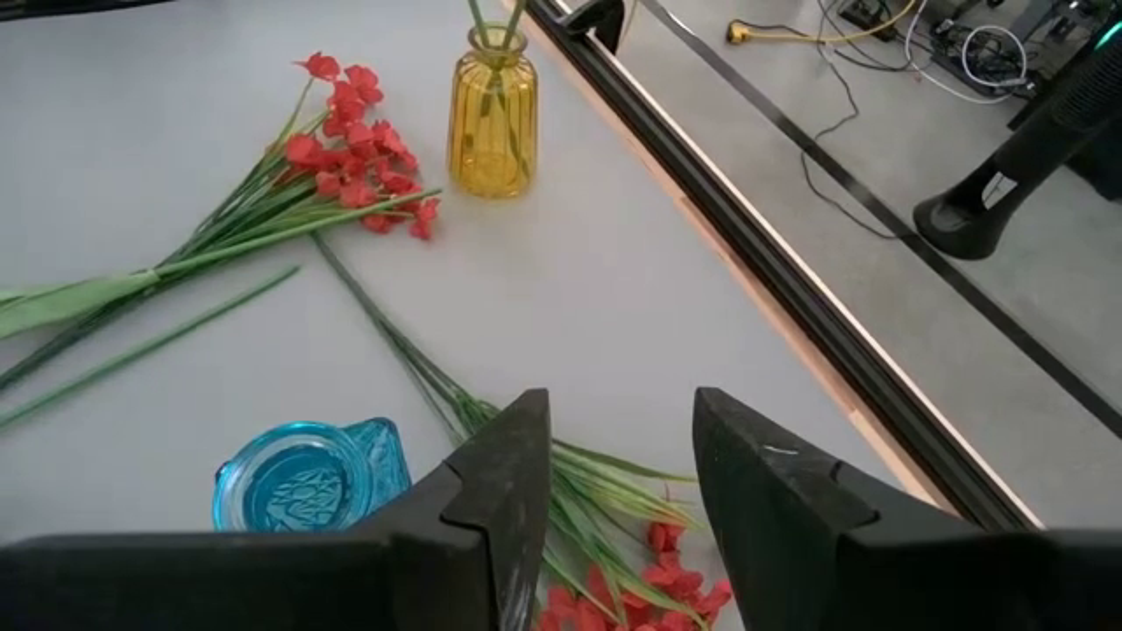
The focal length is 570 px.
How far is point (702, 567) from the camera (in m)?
0.306
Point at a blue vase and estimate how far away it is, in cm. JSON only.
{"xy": [312, 474], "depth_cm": 18.3}
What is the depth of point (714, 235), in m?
0.442
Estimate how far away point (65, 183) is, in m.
0.377
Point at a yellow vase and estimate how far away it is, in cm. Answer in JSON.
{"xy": [493, 116], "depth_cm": 37.9}
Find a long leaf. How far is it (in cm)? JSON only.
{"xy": [53, 304], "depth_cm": 31.6}
